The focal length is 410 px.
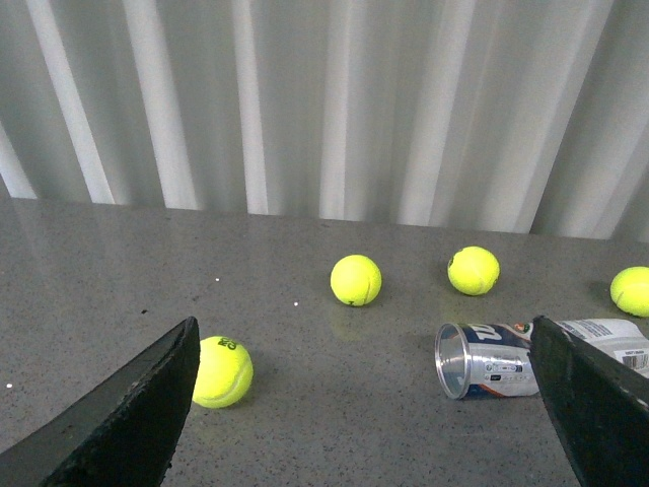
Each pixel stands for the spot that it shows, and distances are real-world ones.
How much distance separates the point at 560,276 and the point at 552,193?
0.565 feet

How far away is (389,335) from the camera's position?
1.630 feet

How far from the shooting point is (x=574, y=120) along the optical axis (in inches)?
25.41

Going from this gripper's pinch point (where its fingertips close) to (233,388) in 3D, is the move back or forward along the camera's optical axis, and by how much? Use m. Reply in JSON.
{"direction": "forward", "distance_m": 0.270}

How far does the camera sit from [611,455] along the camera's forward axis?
0.07 m

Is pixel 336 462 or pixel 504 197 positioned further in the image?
pixel 504 197

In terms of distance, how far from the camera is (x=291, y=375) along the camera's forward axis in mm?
434

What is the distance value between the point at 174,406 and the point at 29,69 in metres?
0.79

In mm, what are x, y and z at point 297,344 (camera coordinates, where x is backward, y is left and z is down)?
(-476, 31, 111)

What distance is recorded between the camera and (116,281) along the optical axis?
21.98 inches

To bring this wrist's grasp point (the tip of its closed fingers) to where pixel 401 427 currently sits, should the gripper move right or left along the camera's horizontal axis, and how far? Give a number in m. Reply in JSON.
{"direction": "right", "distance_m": 0.066}

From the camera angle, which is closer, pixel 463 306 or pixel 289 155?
pixel 463 306

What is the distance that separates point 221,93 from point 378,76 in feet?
0.83

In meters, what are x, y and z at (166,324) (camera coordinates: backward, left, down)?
(-0.492, 0.191, 0.091)

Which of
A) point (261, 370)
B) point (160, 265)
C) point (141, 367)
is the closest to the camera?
point (141, 367)

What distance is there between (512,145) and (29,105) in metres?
0.82

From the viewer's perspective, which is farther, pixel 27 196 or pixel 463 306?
pixel 27 196

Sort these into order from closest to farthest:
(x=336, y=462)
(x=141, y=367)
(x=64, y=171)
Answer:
(x=141, y=367)
(x=336, y=462)
(x=64, y=171)

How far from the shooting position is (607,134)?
25.28 inches

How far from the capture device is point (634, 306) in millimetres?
538

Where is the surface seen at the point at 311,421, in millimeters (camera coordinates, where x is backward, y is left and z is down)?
(-388, 12, 165)

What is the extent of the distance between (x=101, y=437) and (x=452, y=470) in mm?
367

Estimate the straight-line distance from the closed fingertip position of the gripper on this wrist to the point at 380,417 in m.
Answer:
0.33

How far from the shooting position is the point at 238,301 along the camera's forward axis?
53.5cm

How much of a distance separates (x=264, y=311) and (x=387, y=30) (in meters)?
0.44

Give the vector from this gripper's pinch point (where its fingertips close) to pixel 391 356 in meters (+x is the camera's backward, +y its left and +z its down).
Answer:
(-0.366, -0.070, 0.102)

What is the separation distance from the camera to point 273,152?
690 millimetres
